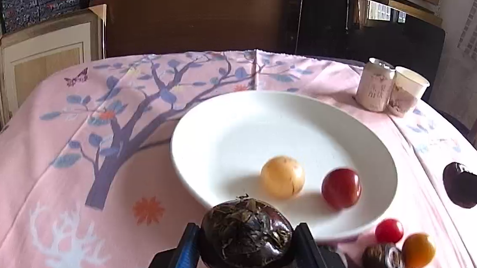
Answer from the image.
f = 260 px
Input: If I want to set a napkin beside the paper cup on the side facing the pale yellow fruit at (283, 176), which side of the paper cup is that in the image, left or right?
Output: Left.
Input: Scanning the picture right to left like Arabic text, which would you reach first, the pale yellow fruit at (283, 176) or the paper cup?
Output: The paper cup.
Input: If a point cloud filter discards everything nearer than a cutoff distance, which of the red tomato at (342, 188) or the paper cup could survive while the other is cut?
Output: The paper cup.
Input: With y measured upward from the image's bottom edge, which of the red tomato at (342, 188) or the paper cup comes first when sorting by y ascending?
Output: The red tomato.
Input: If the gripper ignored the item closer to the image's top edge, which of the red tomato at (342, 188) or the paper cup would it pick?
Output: The red tomato.
